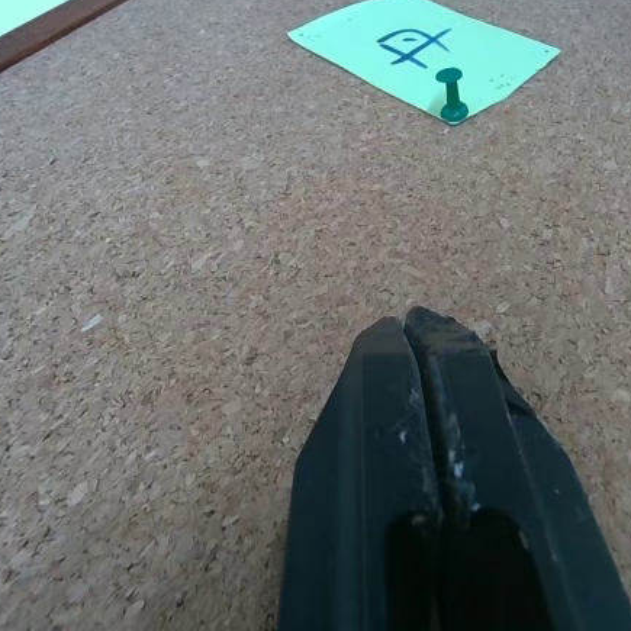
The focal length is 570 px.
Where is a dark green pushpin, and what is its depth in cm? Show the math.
Position in the image: (451, 93)
Edge pixels: (448, 69), (456, 122)
Span in pixels = √((456 - 448)² + (122 - 69)²) = 54 px
True span ≈ 1.5 cm
Depth = focal length · true span / span in pixels = 570 · 1.5 / 54 = 15.8 cm
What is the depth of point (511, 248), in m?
0.122
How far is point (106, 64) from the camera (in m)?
0.187
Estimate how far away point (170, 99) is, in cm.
17.0
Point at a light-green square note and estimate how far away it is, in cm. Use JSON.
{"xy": [422, 50], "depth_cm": 18.0}
